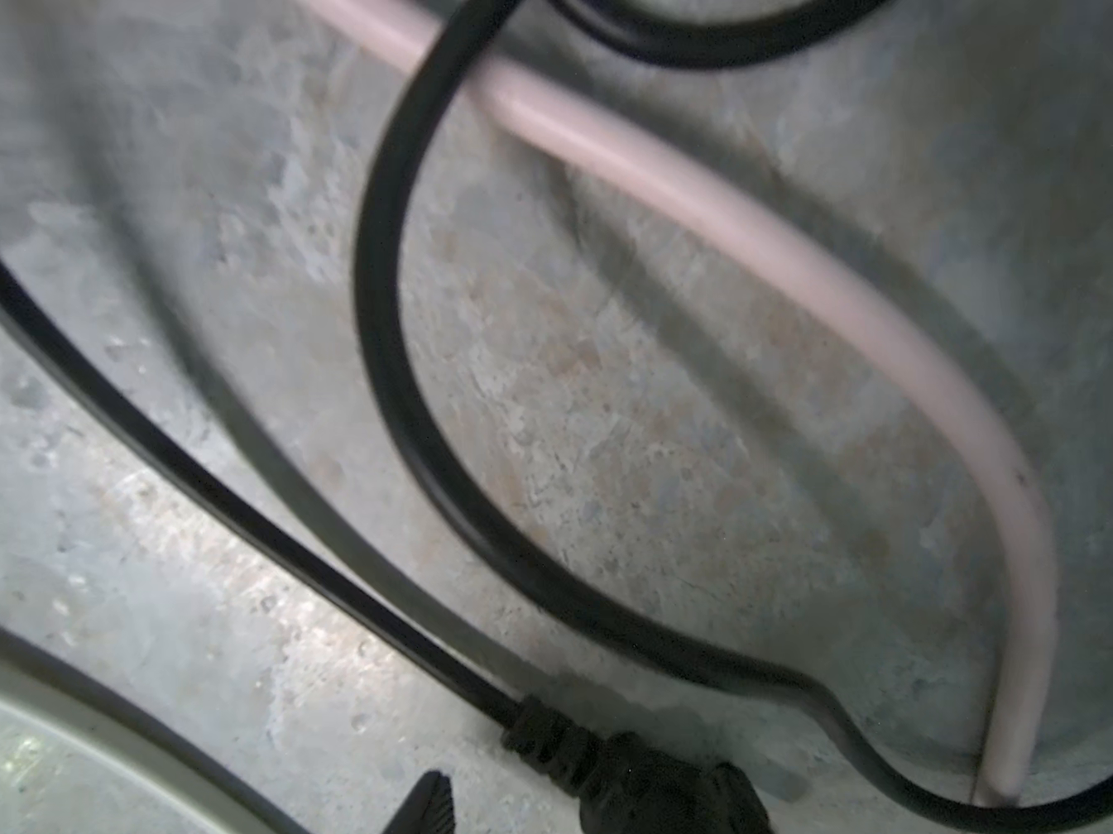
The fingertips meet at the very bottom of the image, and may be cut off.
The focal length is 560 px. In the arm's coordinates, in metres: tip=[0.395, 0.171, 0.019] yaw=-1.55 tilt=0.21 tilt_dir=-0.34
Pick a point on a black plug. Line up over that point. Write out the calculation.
Black plug: pixel (644, 802)
Going straight down, the gripper lands at: (560, 780)
Offset right in the image ≈ 0.015 m
Offset up in the image ≈ -0.002 m
Image right, in the arm's axes = (cos(yaw), sin(yaw)) = (cos(-1.55), sin(-1.55)) = (0.021, -1.000)
Image up, in the arm's axes = (-sin(yaw), cos(yaw)) = (1.000, 0.021)
Move = offset right × image right + offset up × image up = 0.015 × (0.021, -1.000) + (-0.002) × (1.000, 0.021) = (-0.002, -0.015) m
New position = tip + move = (0.395, 0.171) + (-0.002, -0.015) = (0.393, 0.156) m
Distance to move = √((-0.002)² + (-0.015)²) = 0.015 m
Lined up before moving (within 0.02 m)? 0.015 < 0.02, so yes
